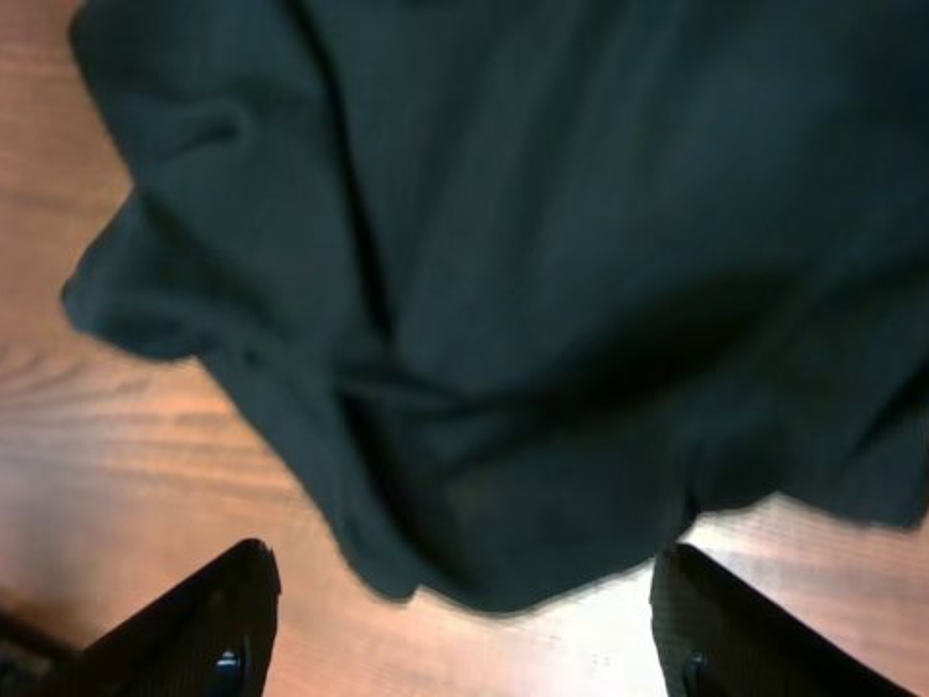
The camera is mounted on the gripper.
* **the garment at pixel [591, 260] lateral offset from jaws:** 46 millimetres to the right
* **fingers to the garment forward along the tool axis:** 152 millimetres
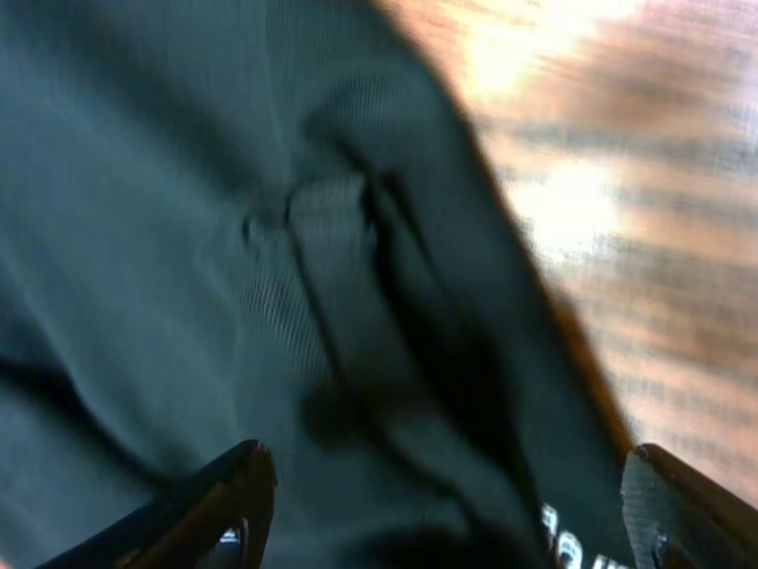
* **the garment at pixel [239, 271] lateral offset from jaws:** 55 millimetres to the left
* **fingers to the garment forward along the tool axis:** 53 millimetres
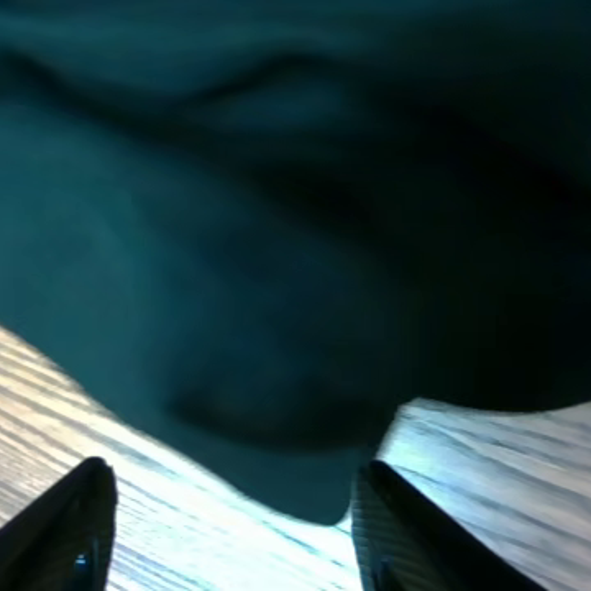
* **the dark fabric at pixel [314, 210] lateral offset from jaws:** 19 millimetres to the right
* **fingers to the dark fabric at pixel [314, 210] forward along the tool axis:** 48 millimetres
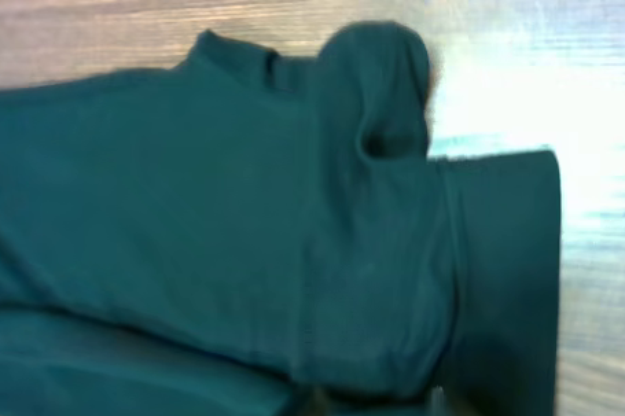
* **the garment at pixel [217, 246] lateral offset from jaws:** 116 millimetres to the left
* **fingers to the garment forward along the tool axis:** 218 millimetres
